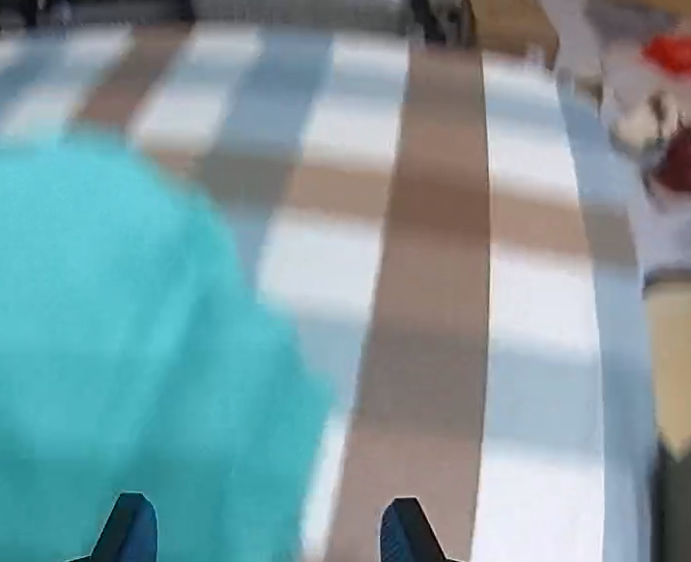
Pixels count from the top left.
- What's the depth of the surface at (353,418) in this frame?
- about 260 mm
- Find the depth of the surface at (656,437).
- about 260 mm
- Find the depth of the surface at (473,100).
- about 426 mm
